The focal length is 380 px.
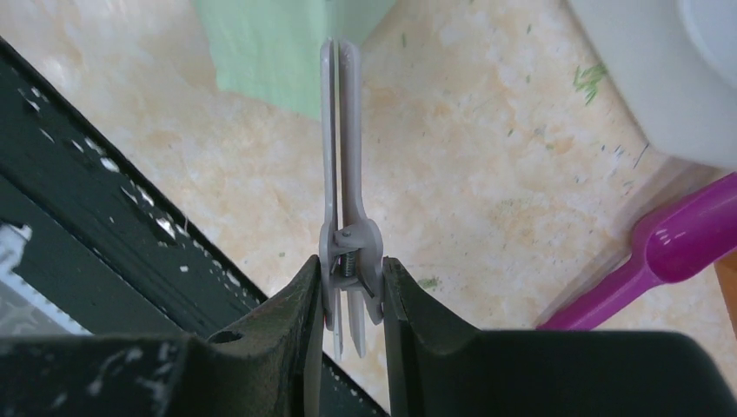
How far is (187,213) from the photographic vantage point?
0.963 feet

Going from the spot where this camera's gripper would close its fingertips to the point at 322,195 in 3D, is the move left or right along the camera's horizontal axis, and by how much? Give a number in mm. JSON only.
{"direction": "left", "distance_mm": 33}

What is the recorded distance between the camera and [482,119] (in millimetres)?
303

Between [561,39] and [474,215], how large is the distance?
154mm

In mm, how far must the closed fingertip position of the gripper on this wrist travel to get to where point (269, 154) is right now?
171

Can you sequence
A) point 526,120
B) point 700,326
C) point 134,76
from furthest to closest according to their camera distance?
point 700,326 > point 526,120 > point 134,76

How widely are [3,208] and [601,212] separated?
0.482m

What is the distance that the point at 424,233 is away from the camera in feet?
1.061

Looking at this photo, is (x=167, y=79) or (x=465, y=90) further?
(x=465, y=90)

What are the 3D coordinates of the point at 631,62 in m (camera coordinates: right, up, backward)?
(0.187, 0.105, -0.264)

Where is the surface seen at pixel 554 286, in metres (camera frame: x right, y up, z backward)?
(0.176, -0.071, -0.355)

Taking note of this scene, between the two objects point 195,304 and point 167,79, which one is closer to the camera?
point 167,79

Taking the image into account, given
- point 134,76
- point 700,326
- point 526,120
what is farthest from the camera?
point 700,326

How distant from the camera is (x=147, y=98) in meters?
0.268

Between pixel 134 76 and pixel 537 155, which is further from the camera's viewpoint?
pixel 537 155

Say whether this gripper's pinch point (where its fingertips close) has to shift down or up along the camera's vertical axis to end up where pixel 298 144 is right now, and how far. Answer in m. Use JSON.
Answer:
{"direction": "up", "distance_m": 0.072}

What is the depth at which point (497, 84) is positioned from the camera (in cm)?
29.7

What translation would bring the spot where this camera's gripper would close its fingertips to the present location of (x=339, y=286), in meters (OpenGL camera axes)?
(-0.007, -0.007, 0.012)

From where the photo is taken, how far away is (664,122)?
280mm

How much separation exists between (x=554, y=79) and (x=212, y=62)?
0.264m

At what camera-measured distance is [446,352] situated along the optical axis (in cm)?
4.5

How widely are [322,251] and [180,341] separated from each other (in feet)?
0.319

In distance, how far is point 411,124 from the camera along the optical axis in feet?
0.976

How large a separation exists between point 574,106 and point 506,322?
0.669ft

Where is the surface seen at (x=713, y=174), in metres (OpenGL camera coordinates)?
(0.320, 0.034, -0.344)

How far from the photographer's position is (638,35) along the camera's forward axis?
23.9cm

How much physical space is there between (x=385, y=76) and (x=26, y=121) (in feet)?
0.843
